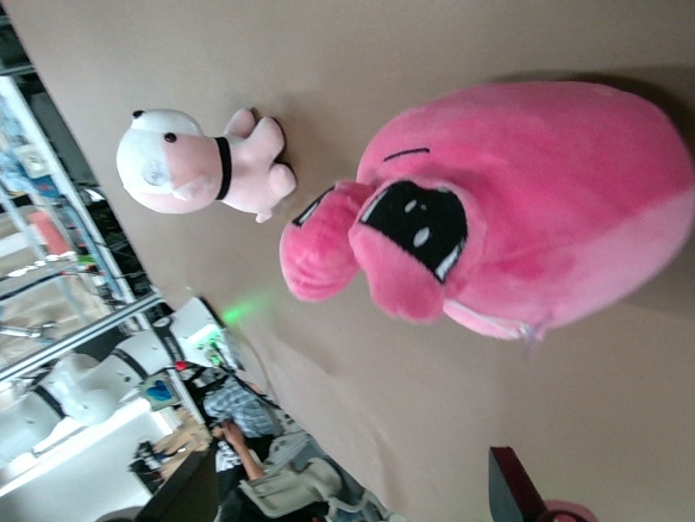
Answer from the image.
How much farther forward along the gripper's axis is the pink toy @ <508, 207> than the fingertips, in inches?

1.2

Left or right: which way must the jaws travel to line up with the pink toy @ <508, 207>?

right

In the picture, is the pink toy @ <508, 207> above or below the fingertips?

above

